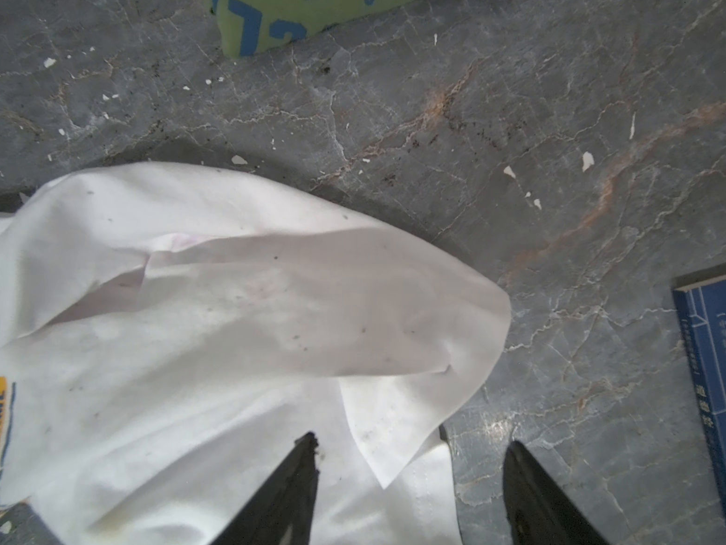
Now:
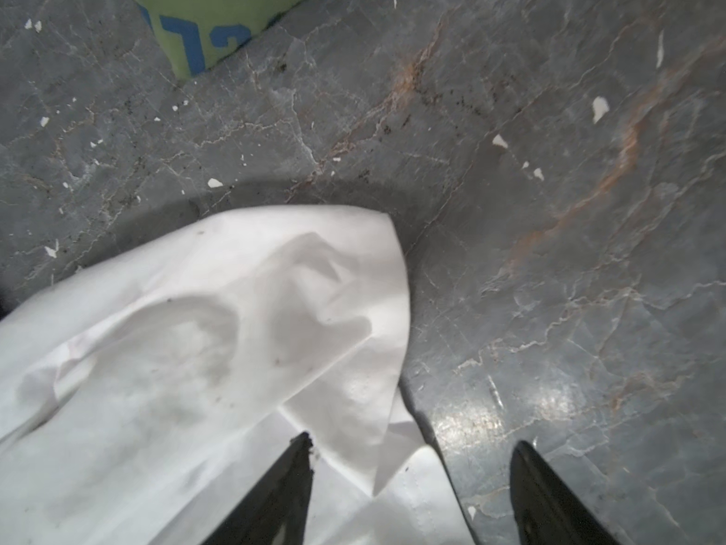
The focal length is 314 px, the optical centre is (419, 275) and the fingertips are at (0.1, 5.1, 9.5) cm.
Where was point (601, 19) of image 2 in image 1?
[593, 94]
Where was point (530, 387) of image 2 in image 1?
[514, 384]
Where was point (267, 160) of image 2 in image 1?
[298, 148]
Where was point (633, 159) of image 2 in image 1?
[608, 204]
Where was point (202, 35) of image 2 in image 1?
[263, 24]
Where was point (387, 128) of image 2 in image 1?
[416, 142]
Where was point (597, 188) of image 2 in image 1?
[581, 223]
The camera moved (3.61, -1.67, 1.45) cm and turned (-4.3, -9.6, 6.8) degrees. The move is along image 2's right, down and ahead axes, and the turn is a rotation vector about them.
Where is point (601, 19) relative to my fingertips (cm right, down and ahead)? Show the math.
Match in image 1: (593, 94)
Lens distortion: small
Without the rotation = (593, 94) rotated by (4.3, 9.6, -6.8) degrees = (652, 11)
Disparity in x = 652 − 601 = 51 px
Pixels from centre = 652 − 419 = 233 px
Depth = (focal length × move right − pixels from centre × move ahead) ÷ disparity = (314 × 3.61 − 233 × 1.45) ÷ 51 = (1133.54 − 337.85) ÷ 51 = 795.69 ÷ 51 = 15.6 cm
Right of the camera ≈ 9.1 cm
Down from the camera ≈ -11.9 cm
Offset = (right, down, depth) − fingertips = (9.1, -11.9, 15.6) − (0.1, 5.1, 9.5) = (9.0, -17.0, 6.1) cm
Between the fingers? no
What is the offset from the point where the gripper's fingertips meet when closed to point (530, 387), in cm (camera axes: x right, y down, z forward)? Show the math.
Match in image 1: (514, 384)
Lens distortion: small
Without the rotation = (514, 384) rotated by (4.3, 9.6, -6.8) degrees = (584, 349)
Disparity in x = 584 − 530 = 54 px
Pixels from centre = 584 − 419 = 165 px
Depth = (focal length × move right − pixels from centre × move ahead) ÷ disparity = (314 × 3.61 − 165 × 1.45) ÷ 54 = (1133.54 − 239.25) ÷ 54 = 894.29 ÷ 54 = 16.6 cm
Right of the camera ≈ 5.9 cm
Down from the camera ≈ 5.5 cm
Offset = (right, down, depth) − fingertips = (5.9, 5.5, 16.6) − (0.1, 5.1, 9.5) = (5.8, 0.4, 7.1) cm
Between the fingers? no
